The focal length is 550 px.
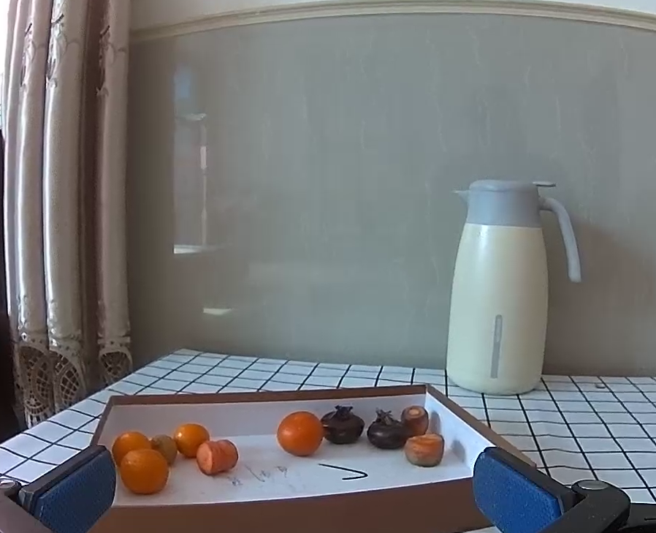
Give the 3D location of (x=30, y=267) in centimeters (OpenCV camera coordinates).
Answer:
(-46.8, -0.6, 77.4)

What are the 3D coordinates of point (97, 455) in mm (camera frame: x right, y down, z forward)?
(-56, 45, 118)

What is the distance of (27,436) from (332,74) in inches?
26.33

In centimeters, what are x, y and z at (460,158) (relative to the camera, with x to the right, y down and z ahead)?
(20.0, -16.5, 79.9)

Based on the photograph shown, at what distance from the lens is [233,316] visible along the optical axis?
34.75 inches

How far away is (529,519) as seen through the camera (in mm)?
101

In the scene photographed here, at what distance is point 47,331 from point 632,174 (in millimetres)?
948

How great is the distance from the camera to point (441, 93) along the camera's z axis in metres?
0.80

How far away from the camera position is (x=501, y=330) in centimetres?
66.6

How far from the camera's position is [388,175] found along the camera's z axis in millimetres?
822

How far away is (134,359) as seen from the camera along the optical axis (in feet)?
3.02

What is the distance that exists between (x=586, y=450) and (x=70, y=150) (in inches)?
32.13

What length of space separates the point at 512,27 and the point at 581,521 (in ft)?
2.77

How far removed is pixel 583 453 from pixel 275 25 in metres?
0.77

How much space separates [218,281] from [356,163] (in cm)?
29.5

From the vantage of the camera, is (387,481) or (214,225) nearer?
(387,481)

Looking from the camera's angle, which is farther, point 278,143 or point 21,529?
point 278,143

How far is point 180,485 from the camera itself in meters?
0.42

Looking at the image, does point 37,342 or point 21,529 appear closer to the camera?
point 21,529

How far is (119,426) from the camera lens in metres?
0.49

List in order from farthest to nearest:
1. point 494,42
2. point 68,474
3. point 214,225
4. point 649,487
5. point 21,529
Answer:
point 214,225, point 494,42, point 649,487, point 68,474, point 21,529

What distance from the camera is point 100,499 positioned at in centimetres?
11.5

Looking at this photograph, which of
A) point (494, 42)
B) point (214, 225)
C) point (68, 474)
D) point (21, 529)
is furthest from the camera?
point (214, 225)
